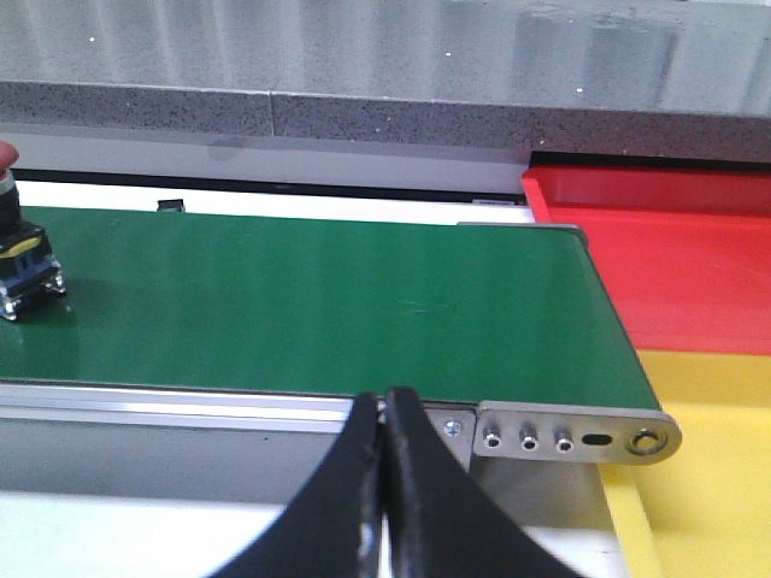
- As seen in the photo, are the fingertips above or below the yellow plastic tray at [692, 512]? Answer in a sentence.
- In the photo, the fingertips are above the yellow plastic tray at [692, 512].
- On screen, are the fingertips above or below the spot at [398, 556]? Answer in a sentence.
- The fingertips appear above the spot at [398, 556] in the camera image.
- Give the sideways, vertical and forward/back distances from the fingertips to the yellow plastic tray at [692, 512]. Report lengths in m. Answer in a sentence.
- From the current fingertip position, the yellow plastic tray at [692, 512] is reached by moving 0.140 m to the right, 0.129 m down and 0.124 m forward.
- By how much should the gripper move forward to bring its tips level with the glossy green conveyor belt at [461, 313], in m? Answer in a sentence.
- Only counting the approach direction, the glossy green conveyor belt at [461, 313] is forward of the fingertip plane by 0.167 m.
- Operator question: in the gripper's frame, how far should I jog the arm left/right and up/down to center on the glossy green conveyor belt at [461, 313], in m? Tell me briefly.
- Move 0.035 m to the right and 0.048 m down.
